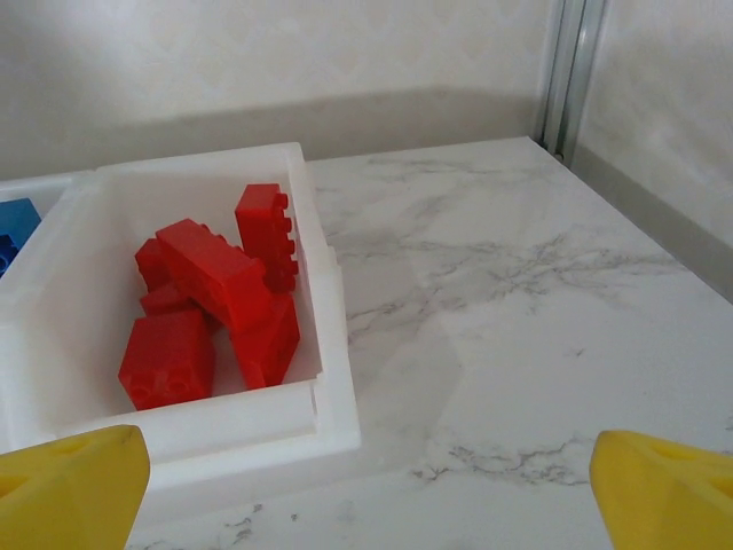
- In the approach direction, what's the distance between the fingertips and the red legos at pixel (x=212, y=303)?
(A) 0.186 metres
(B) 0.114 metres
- B
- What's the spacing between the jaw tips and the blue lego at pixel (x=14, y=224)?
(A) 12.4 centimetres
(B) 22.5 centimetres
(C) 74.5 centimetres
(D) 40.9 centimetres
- B
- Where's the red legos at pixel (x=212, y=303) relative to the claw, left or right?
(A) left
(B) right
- A
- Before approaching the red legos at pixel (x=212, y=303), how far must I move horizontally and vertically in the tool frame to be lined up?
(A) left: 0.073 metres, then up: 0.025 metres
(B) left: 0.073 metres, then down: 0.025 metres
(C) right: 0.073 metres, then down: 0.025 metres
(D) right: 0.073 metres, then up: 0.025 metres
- B
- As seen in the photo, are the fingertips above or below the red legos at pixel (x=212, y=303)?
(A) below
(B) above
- A
